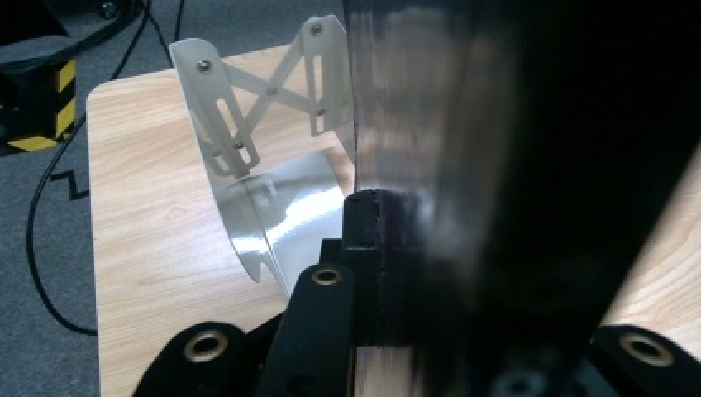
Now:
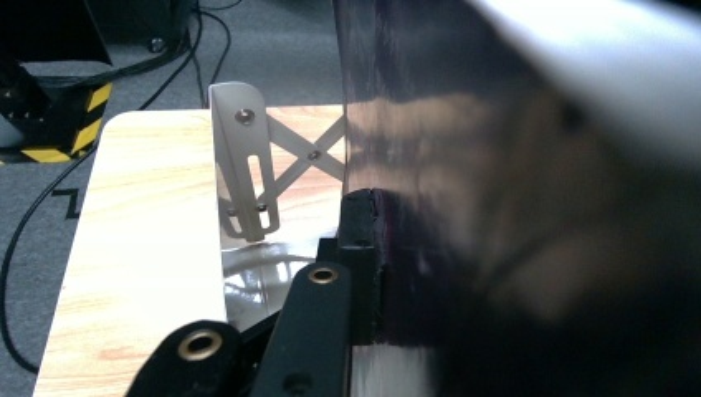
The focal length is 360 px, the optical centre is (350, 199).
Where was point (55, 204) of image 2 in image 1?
[56, 188]
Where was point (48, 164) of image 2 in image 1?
[37, 151]
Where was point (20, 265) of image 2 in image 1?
[43, 248]
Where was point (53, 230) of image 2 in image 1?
[63, 212]
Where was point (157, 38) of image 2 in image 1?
[107, 2]
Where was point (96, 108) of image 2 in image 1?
[67, 87]
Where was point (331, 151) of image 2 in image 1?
[286, 85]
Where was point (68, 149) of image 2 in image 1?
[52, 134]
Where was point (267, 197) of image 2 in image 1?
[241, 135]
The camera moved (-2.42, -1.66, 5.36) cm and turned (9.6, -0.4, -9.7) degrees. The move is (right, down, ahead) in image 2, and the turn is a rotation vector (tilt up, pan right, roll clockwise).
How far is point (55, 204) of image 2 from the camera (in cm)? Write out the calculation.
In image 1: (56, 188)
Lens distortion: small
Corrected for the turn = (56, 188) rotated by (-9.6, 0.4, 9.7) degrees = (62, 199)
Disparity in x = 62 - 55 = 7 px, too small to triangulate
Estimated depth ≈ 96.4 cm
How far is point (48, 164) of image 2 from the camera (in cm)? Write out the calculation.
In image 1: (37, 151)
Lens distortion: small
Corrected for the turn = (37, 151) rotated by (-9.6, 0.4, 9.7) degrees = (55, 161)
Disparity in x = 55 - 48 = 7 px, too small to triangulate
Estimated depth ≈ 102.6 cm
